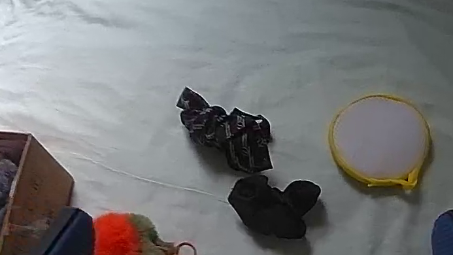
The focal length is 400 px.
**Imagine sliding the orange pom-pom keychain at 122,248 to where the cardboard box at 44,176 is: how far left/right, up/down and forward/back does it go, by the camera's axes? Use cm. Roughly is fine. Use signs: + is left and up and forward. Format: JSON**
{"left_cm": 10, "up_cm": 5, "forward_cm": 4}

**Hey, how would you shift the plain black scrunchie at 275,208 so it ends up where the patterned black scrunchie at 227,130 is? Use the camera's left/right, up/down and forward/back. Use cm. Roughly is fine. Count left and up and forward as positive. Format: JSON**
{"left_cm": 5, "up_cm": 7, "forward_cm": 4}

